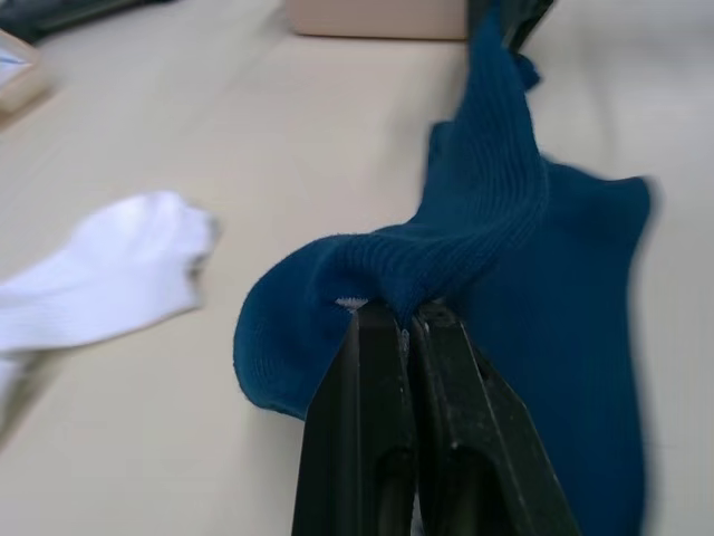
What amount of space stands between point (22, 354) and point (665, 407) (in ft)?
0.848

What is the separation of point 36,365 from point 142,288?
0.057 metres

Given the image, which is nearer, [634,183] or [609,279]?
[609,279]

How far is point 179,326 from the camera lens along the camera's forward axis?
0.677 feet

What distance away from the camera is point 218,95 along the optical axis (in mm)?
351

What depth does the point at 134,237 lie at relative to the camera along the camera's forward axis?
0.783 feet

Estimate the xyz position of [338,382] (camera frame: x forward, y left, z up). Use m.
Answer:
(0.066, 0.002, -0.017)

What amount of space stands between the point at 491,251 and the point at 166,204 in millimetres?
206

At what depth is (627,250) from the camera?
0.645ft

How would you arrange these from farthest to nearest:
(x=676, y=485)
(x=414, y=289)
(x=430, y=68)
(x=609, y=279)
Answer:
(x=430, y=68) → (x=609, y=279) → (x=676, y=485) → (x=414, y=289)

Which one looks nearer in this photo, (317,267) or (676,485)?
(317,267)

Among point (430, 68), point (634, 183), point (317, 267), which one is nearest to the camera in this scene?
point (317, 267)

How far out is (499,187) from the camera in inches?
4.45

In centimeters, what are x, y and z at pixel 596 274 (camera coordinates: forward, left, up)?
(18.9, -10.4, -0.3)

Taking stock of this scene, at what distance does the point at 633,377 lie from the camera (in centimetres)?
16.0

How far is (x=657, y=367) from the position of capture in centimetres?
16.2

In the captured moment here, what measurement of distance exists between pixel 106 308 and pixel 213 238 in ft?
0.207

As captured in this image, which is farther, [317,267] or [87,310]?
[87,310]

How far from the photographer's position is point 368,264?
9.4 cm

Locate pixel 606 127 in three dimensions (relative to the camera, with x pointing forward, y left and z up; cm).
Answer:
(26.1, -15.0, 8.3)

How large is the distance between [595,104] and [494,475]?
0.958ft

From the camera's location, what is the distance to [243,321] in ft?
0.376

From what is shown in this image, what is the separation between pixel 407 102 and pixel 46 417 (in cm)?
27.4
